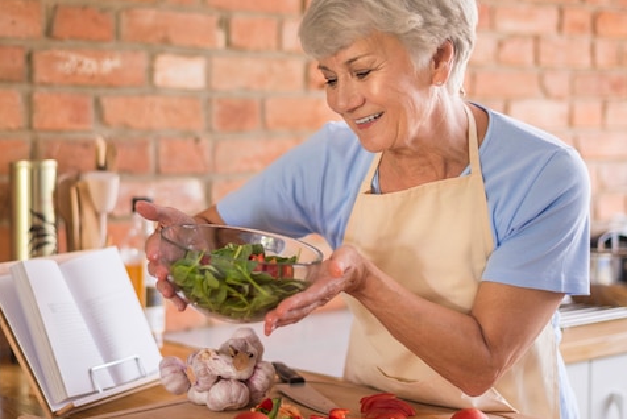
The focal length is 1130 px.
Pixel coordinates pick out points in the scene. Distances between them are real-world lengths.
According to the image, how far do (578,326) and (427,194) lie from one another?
86 cm

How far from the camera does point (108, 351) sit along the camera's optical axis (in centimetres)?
176

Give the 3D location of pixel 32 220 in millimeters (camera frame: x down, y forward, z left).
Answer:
(20, 2037, 508)

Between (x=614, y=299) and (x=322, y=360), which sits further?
(x=614, y=299)

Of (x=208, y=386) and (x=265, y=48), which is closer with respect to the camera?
(x=208, y=386)

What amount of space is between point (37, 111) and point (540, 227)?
3.34 feet

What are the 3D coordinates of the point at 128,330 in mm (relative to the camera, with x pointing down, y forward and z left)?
(194, 1818, 298)

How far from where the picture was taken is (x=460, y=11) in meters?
1.63

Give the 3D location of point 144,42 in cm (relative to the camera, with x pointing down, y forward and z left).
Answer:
(-33, 226, 34)

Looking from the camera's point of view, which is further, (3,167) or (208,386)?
(3,167)

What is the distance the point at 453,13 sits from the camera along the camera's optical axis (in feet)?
5.31

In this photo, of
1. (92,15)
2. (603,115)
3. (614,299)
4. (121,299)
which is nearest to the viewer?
(121,299)

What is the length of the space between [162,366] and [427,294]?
408mm

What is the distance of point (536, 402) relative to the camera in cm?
173

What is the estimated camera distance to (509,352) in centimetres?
157

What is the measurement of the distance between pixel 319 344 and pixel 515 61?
1.05m

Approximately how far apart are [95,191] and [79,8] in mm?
371

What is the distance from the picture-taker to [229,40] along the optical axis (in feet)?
7.88

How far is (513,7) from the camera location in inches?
115

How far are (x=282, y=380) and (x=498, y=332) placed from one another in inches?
15.0

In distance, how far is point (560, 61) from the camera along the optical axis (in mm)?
3045

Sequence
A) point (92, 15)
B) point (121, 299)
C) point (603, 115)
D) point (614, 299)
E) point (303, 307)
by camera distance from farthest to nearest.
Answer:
1. point (603, 115)
2. point (614, 299)
3. point (92, 15)
4. point (121, 299)
5. point (303, 307)

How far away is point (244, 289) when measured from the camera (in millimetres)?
1449
